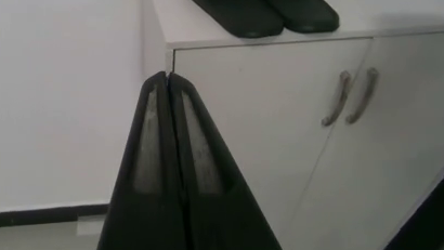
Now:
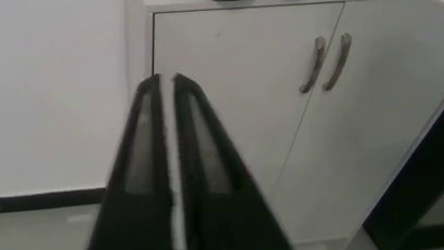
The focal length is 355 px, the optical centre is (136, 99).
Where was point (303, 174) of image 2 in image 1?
[322, 203]
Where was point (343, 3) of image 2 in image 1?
[371, 39]
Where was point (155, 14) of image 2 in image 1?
[175, 51]
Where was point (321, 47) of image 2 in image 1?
[346, 80]
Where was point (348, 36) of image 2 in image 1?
[374, 71]
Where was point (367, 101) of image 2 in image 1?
[392, 133]
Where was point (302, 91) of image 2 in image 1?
[325, 124]
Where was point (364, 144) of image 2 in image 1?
[387, 174]
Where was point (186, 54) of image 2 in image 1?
[207, 89]
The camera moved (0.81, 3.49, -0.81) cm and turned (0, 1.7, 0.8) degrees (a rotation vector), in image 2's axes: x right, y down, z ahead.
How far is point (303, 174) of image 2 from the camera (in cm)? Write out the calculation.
In image 1: (322, 203)
Lens distortion: small
Without the rotation = (322, 203) rotated by (0, -1.7, -0.8) degrees = (310, 199)
Parallax in y = 199 - 174 = 25 px
Pixels from centre = 199 - 99 = 100 px
Depth = (focal length * move down - pixels from centre * move ahead) / parallax = (355 * 3.49 - 100 * (-0.81)) / 25 = (1238.95 - (-81)) / 25 = 1319.95 / 25 = 52.8 cm
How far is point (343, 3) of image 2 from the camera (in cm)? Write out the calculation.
In image 1: (371, 39)
Lens distortion: too large to triangulate
Depth ~ 35.5 cm
